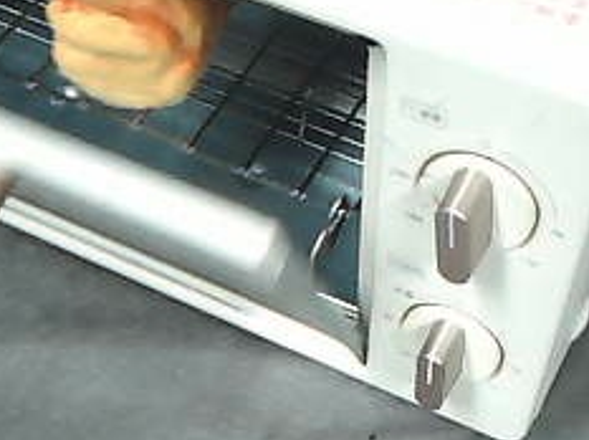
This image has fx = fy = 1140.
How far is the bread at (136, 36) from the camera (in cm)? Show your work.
Real size ≈ 5.5 cm
Endpoints: (50, 2), (205, 64)
Size in the image = √((205 − 50)² + (64 − 2)²) = 167 px
Depth = focal length × real size ÷ size in the image = 1140 × 5.5 ÷ 167 = 37.5 cm
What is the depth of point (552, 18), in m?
0.29
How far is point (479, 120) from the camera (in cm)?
29.9
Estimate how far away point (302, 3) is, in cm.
30.0
